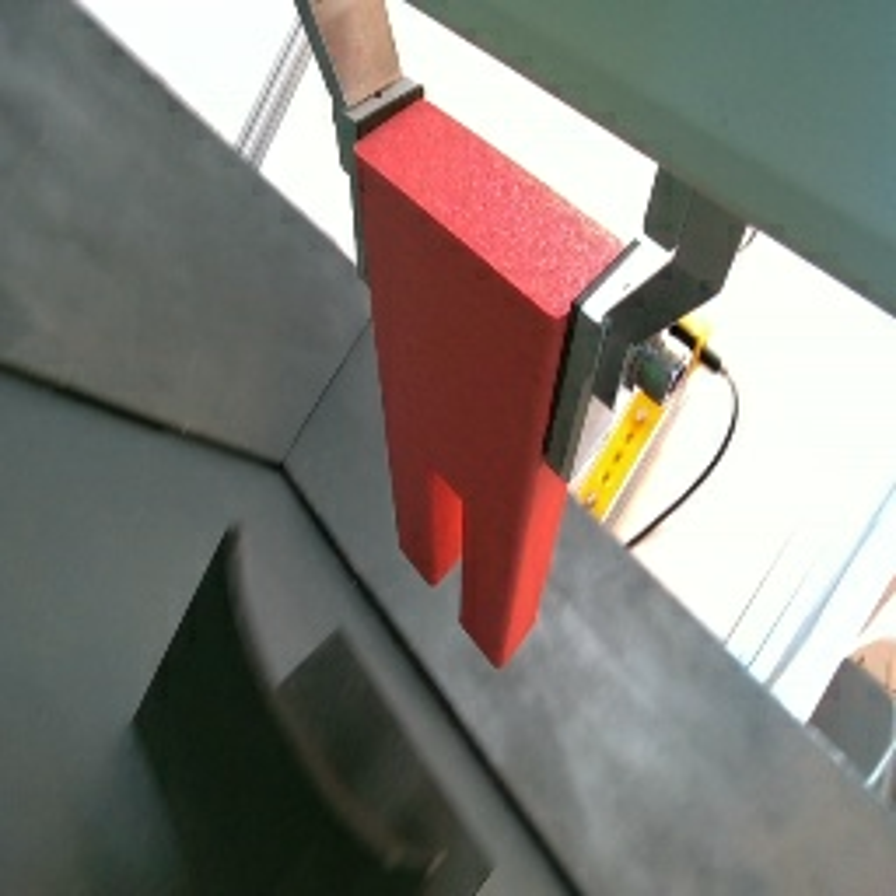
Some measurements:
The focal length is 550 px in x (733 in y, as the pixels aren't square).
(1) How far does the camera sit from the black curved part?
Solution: 6.8 inches
